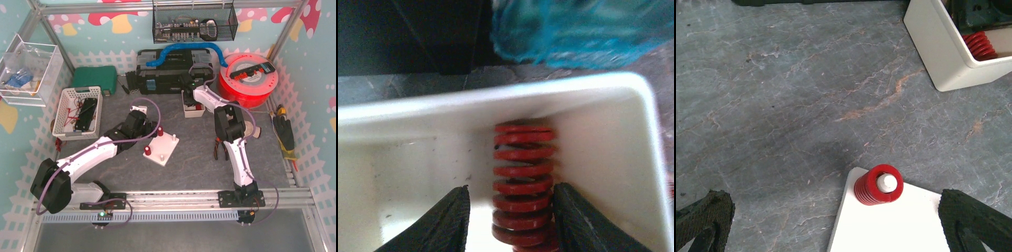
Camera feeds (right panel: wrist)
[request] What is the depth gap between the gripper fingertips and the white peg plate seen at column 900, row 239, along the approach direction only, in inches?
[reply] 3
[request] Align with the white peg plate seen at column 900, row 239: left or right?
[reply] right
